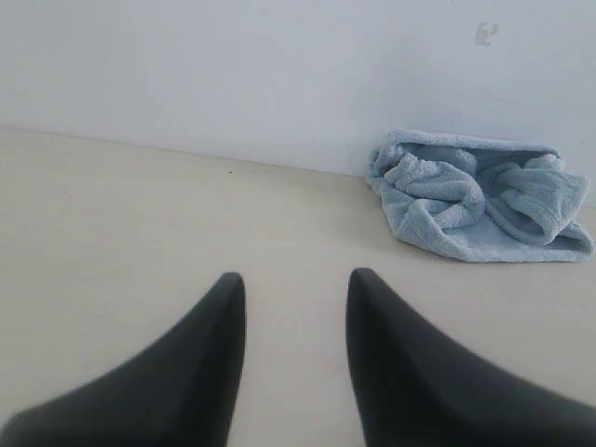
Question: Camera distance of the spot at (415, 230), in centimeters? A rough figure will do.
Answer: 52

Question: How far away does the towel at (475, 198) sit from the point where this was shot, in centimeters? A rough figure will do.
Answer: 53

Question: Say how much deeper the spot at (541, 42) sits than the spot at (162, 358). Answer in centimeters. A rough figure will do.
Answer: 54

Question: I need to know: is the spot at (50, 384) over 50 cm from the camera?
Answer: No.

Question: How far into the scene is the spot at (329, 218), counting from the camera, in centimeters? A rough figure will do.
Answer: 57

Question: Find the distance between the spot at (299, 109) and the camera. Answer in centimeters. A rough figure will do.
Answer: 66

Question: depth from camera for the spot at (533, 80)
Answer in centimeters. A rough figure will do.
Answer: 64

